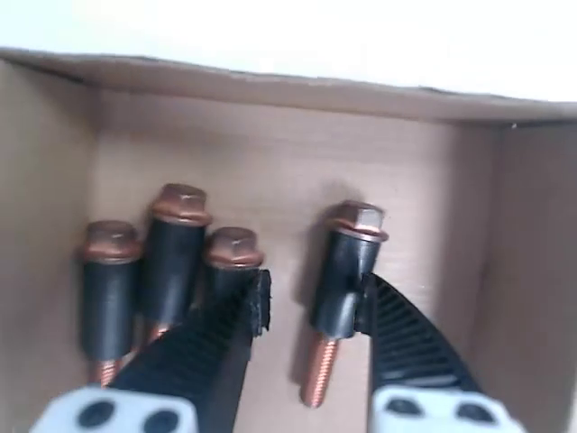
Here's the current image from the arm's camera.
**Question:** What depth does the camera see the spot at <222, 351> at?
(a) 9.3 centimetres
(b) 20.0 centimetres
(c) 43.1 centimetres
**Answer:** a

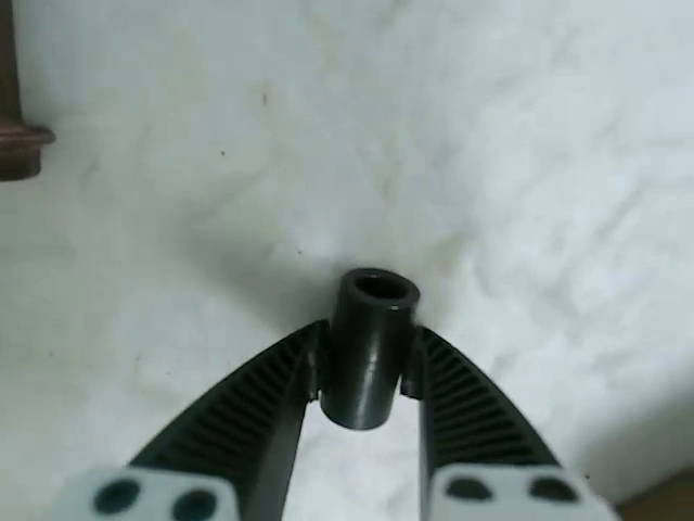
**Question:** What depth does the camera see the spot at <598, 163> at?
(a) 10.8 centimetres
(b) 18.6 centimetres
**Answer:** a

